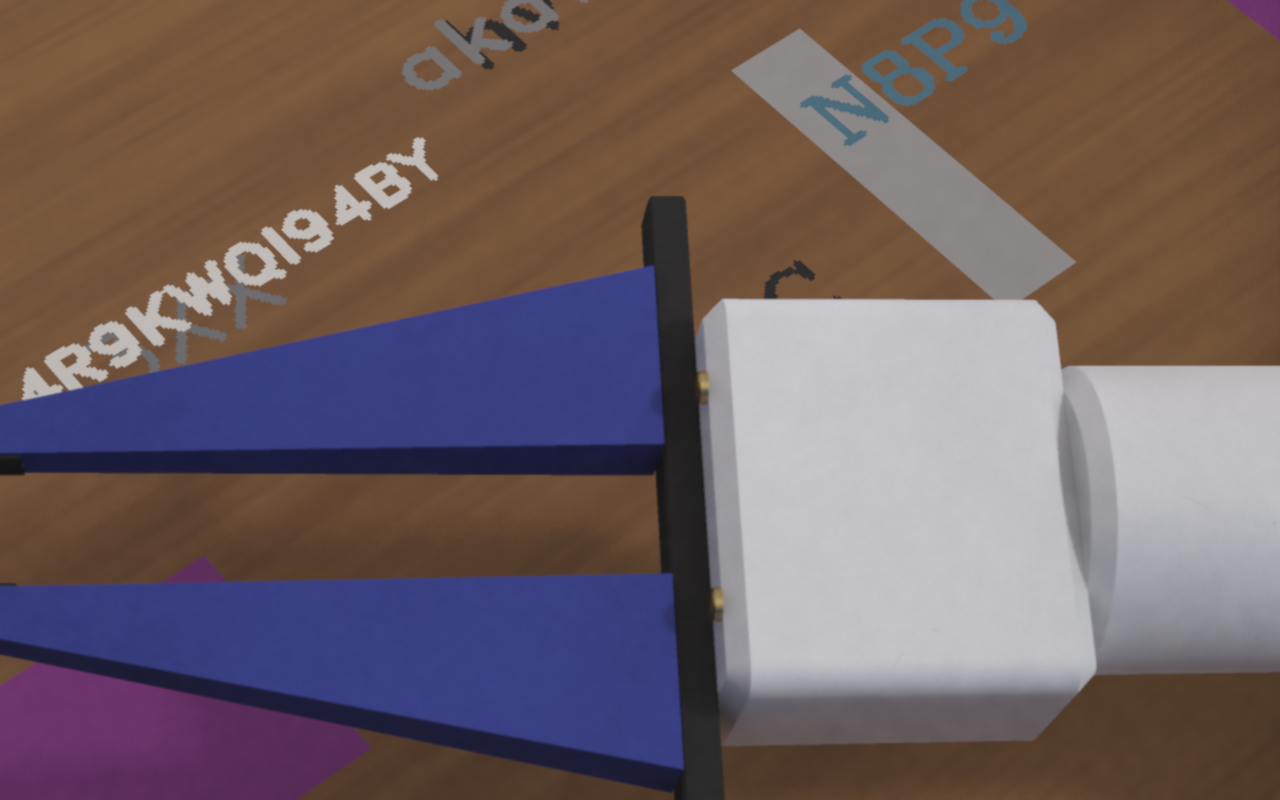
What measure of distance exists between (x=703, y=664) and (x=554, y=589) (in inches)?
0.96

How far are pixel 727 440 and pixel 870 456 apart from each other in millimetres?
21

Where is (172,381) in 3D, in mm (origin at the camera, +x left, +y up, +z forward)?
(70, 3, 407)

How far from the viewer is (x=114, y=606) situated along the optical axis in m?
0.392

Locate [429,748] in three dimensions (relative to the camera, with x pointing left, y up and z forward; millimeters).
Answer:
(37, -61, 479)

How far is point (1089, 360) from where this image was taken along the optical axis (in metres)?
0.530

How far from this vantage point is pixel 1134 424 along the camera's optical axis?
40.3 cm

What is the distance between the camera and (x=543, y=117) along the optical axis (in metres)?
0.567

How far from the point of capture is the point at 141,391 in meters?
0.406

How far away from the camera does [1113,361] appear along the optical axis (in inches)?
20.85

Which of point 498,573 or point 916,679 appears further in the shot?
point 498,573

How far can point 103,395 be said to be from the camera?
40.5 centimetres

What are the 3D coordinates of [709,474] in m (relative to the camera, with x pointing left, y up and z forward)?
(-0.010, -0.011, 0.406)

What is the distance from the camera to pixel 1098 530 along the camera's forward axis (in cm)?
39.9

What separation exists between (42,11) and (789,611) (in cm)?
27.0

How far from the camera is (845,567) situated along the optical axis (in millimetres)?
395

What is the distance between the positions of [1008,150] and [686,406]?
171mm

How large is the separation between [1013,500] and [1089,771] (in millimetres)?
92

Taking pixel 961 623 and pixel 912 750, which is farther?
pixel 912 750

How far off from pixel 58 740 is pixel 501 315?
0.126m
